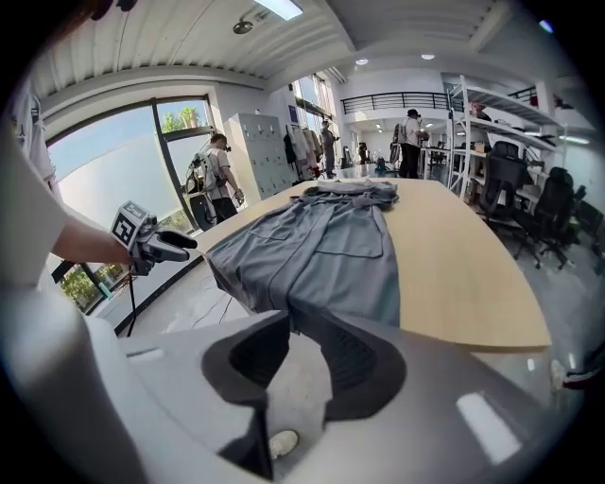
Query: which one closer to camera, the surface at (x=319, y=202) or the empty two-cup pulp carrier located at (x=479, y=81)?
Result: not visible
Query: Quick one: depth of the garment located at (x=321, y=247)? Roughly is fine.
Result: 31 cm
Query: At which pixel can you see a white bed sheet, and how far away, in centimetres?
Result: no white bed sheet visible
